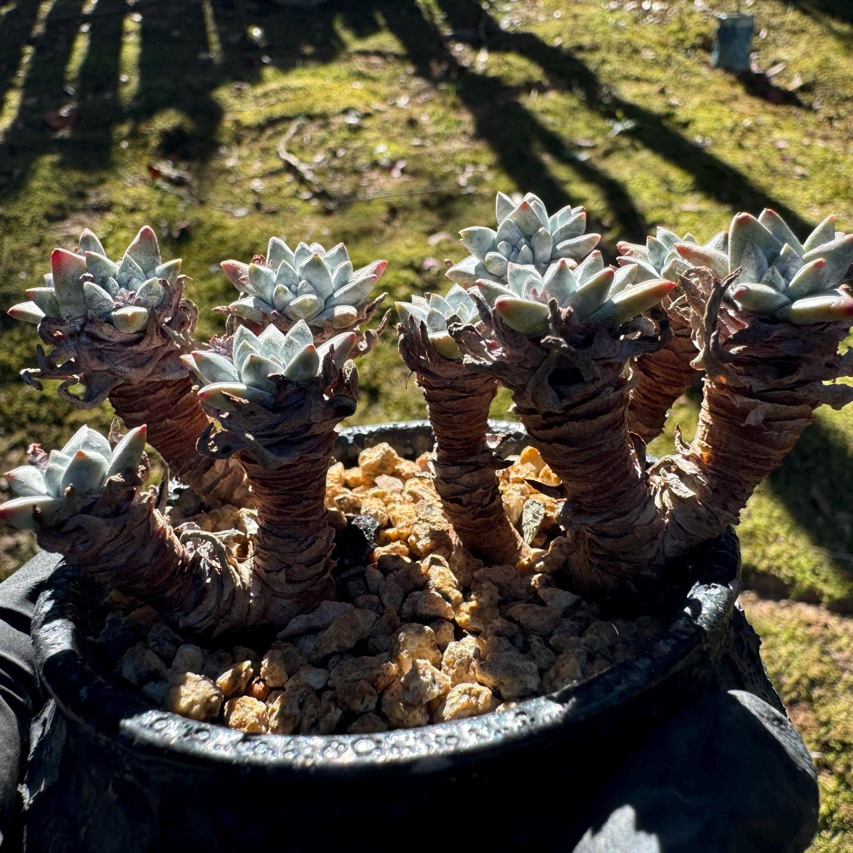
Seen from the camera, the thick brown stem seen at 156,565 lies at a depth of 215 millimeters.
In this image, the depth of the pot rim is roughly 187 millimeters.
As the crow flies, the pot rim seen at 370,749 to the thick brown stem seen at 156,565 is 54 millimeters.
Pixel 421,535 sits 262 millimeters from the camera.
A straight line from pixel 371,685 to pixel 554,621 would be 38 millimeters long.
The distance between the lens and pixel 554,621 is 235 millimeters.
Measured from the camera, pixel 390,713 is 218 millimeters away.
